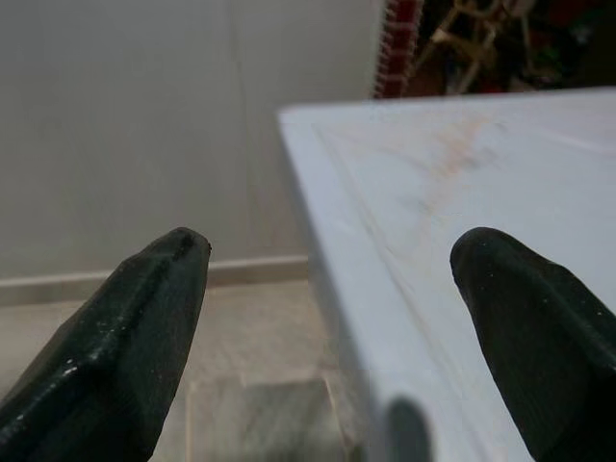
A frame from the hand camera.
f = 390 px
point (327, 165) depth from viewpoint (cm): 28.1
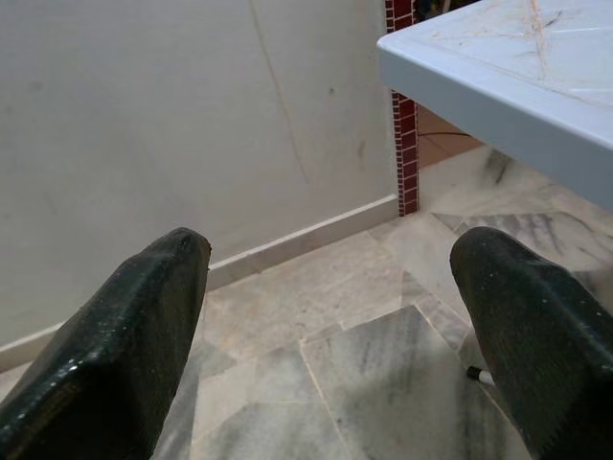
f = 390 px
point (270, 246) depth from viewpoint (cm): 116.4
